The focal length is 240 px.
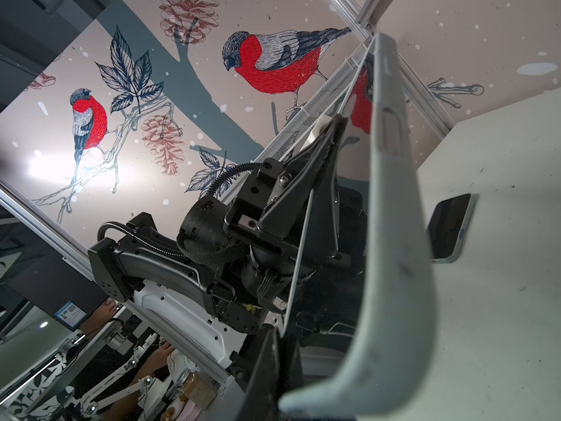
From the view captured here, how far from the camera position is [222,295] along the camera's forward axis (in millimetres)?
282

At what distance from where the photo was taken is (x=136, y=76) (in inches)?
27.30

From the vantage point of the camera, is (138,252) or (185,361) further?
(185,361)

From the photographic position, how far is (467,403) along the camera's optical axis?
23.7 cm

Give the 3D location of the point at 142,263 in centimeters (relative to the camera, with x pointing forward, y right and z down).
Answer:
(33.8, -18.8, 6.8)

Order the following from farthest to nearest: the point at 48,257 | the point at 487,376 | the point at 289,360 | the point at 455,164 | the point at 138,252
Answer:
1. the point at 48,257
2. the point at 455,164
3. the point at 138,252
4. the point at 487,376
5. the point at 289,360

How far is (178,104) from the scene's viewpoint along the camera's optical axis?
27.80 inches

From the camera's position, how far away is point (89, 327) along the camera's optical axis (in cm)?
80.9

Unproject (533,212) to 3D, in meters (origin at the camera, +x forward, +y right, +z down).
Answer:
(0.314, 0.359, 0.003)

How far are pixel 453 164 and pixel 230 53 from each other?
26.60 inches

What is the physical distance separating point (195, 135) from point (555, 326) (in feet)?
2.582

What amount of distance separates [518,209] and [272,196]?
39.5 centimetres

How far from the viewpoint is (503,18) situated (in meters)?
0.449

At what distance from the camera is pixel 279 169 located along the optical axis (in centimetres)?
19.9

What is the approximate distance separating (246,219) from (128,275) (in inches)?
11.50

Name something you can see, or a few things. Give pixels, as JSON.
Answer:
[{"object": "case", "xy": [392, 237]}]

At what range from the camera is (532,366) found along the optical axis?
0.706 ft

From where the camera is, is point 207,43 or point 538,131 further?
point 207,43
